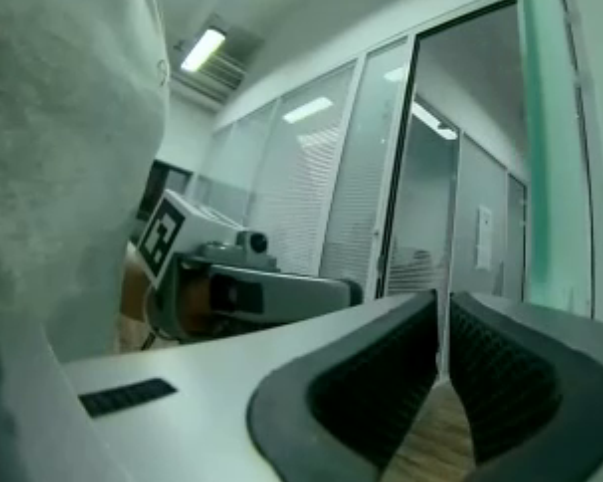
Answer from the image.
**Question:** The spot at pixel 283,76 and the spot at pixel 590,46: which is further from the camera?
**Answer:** the spot at pixel 283,76

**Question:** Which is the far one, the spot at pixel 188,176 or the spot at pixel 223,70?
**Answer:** the spot at pixel 188,176

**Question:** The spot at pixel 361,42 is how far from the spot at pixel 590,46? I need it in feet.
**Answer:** approximately 5 ft

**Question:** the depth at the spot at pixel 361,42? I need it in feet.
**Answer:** approximately 6 ft

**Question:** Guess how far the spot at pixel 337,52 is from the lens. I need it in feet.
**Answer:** approximately 7 ft

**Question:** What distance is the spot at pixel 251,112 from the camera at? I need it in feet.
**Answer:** approximately 11 ft

